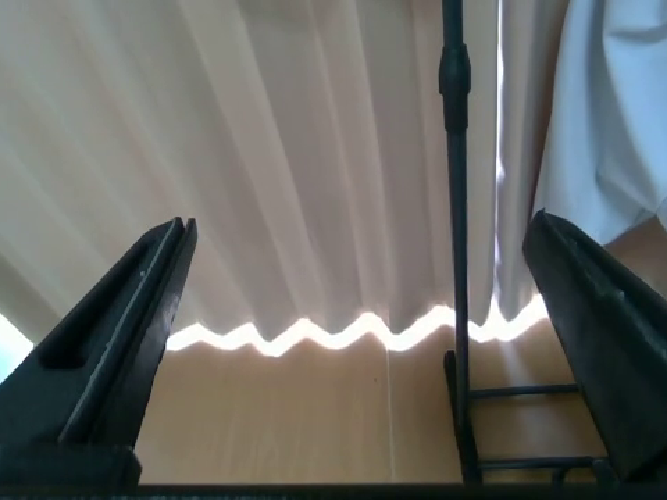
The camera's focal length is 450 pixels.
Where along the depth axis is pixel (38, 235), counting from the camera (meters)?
about 1.086 m
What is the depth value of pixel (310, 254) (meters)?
about 1.114 m
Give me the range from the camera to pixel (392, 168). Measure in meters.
about 0.907 m
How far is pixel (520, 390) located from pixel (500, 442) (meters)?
about 0.133 m
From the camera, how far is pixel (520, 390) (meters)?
about 1.088 m
